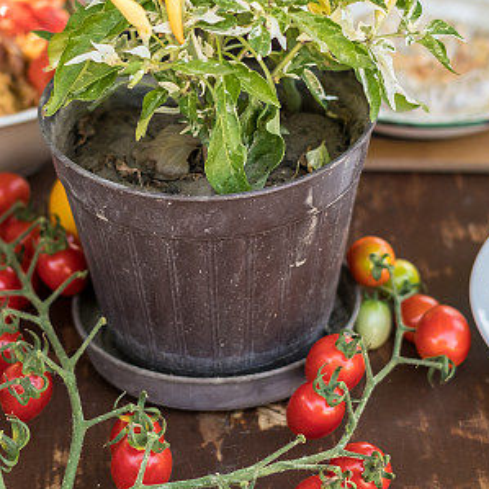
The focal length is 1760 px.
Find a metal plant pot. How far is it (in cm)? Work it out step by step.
Position in the image: (211, 262)
Endpoints: (84, 246), (336, 278)
Apparent span = √((336 - 84)² + (278 - 246)²) = 254 px
Physical span ≈ 12.3 cm
Distance from the camera = focal length × physical span / apparent span = 1760 × 12.3 / 254 = 85.2 cm
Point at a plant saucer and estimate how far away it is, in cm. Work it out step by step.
Position in the image: (201, 385)
Endpoints: (97, 368), (352, 323)
Apparent span = √((352 - 97)² + (368 - 323)²) = 259 px
Physical span ≈ 13.2 cm
Distance from the camera = focal length × physical span / apparent span = 1760 × 13.2 / 259 = 89.7 cm
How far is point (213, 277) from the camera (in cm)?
84.7
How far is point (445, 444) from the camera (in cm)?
88.4
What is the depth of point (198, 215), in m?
0.82
